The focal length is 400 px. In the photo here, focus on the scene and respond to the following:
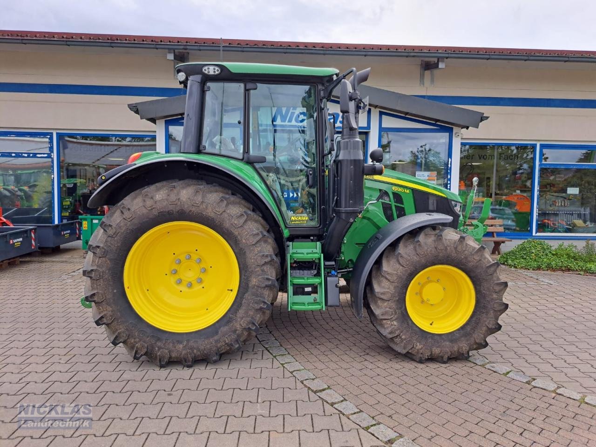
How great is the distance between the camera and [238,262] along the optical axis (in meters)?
3.37

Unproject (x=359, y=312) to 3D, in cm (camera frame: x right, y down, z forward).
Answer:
(54, 79, 352)

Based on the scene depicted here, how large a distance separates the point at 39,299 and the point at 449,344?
5305mm

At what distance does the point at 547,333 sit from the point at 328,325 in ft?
7.94

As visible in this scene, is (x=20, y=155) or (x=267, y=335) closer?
(x=267, y=335)

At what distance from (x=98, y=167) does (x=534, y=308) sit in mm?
9592

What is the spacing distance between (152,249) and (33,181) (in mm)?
8137

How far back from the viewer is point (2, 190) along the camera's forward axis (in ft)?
31.6

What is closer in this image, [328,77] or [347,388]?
[347,388]

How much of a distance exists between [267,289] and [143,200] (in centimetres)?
126

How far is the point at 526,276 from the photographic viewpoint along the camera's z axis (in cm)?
717

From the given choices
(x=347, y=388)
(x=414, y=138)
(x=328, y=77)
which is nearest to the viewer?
(x=347, y=388)

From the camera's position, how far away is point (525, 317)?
4.93 metres

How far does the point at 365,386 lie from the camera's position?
3109 millimetres

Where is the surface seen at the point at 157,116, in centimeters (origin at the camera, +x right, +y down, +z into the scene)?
(-280, -213, 791)

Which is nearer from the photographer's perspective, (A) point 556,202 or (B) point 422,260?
(B) point 422,260

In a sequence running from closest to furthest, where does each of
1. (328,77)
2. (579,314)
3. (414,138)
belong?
(328,77)
(579,314)
(414,138)

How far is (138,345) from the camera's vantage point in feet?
10.8

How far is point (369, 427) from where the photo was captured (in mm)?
2576

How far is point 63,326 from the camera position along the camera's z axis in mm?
4469

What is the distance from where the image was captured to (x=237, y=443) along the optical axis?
2.41m

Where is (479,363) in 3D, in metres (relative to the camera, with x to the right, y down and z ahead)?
(1.62, 1.26, 3.56)

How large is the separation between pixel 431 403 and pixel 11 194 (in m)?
10.7
